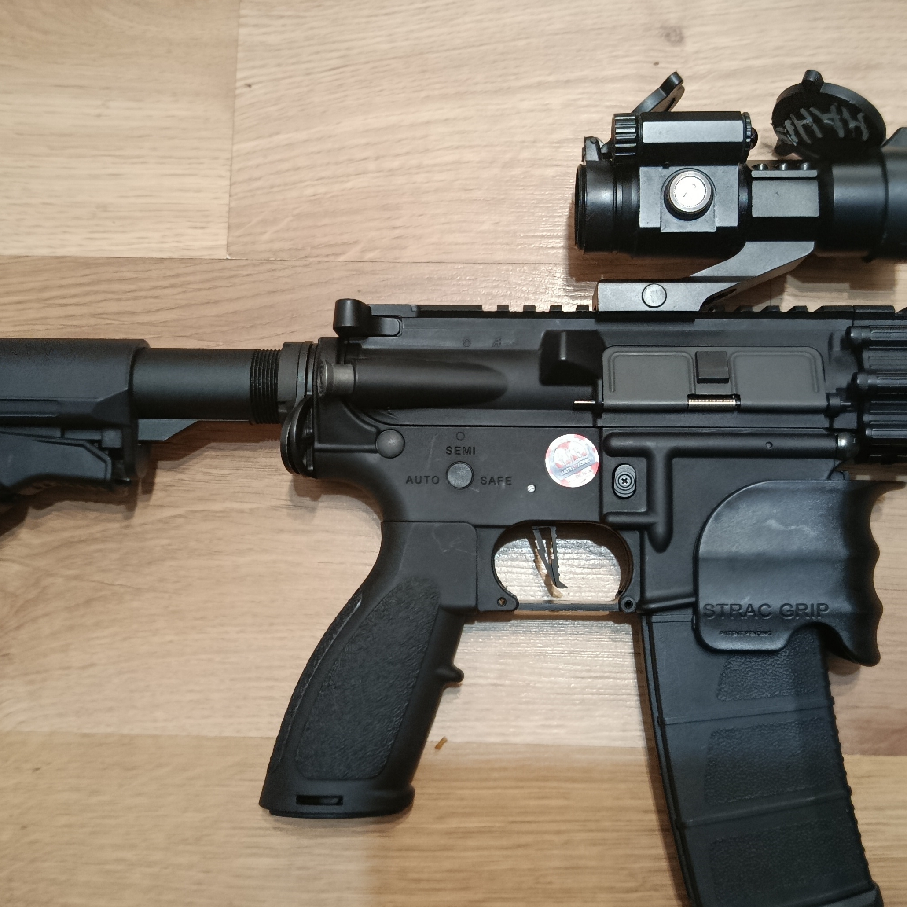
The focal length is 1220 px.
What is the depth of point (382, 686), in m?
0.435
